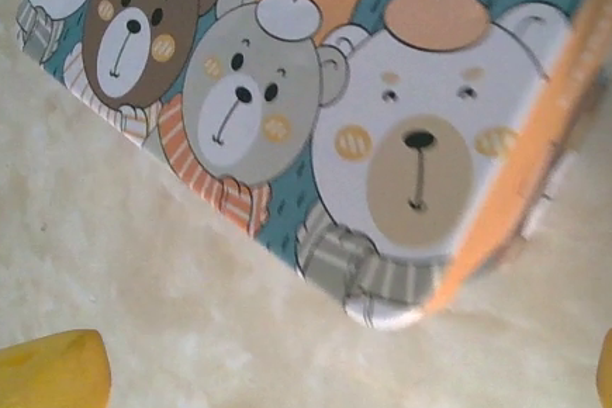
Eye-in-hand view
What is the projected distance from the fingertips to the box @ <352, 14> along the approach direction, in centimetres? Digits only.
4.9

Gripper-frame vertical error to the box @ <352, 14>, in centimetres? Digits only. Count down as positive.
-4.7

